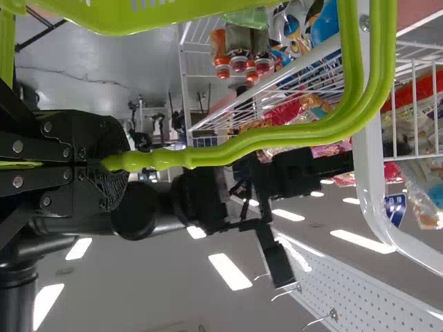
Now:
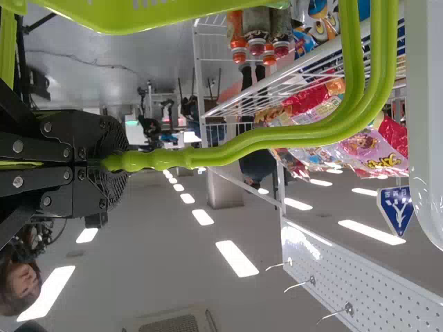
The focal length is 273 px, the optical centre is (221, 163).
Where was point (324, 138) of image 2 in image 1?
moved
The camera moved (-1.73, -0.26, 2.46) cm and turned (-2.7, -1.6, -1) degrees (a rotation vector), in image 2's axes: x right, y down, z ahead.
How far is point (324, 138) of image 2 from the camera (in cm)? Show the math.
Same point in image 1: it moved, so can't triangulate
Depth by eye ≈ 14.8 cm
